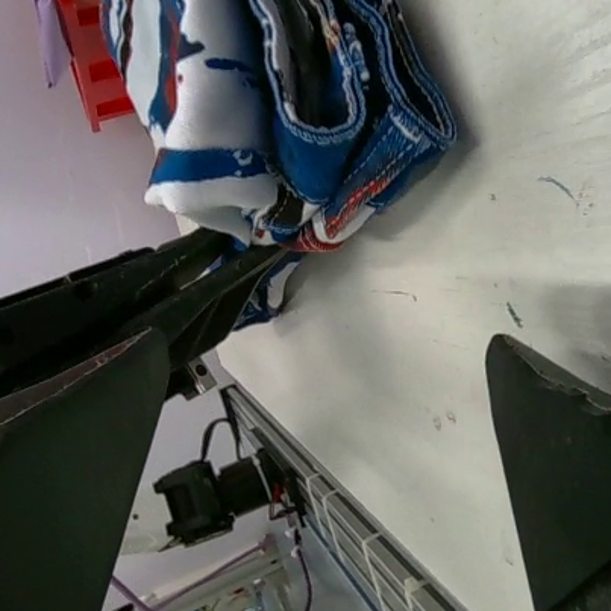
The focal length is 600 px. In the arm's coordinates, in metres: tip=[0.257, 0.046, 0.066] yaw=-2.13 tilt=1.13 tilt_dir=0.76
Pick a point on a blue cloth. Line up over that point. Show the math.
Blue cloth: pixel (293, 111)
Where the gripper would land: (507, 287)
Error right in the image ≈ -0.048 m
Error up in the image ≈ 0.042 m
Image right, in the arm's axes = (cos(yaw), sin(yaw)) = (cos(-2.13), sin(-2.13)) = (-0.531, -0.848)
Image up, in the arm's axes = (-sin(yaw), cos(yaw)) = (0.848, -0.531)
Move = error right * image right + error up * image up = -0.048 * (-0.531, -0.848) + 0.042 * (0.848, -0.531) = (0.061, 0.018) m
Target = tip + move = (0.257, 0.046) + (0.061, 0.018) = (0.318, 0.064) m
Distance to move = sqrt(0.061^2 + 0.018^2) = 0.064 m
Already lined up (within 0.02 m)? 0.064 >= 0.02, so no
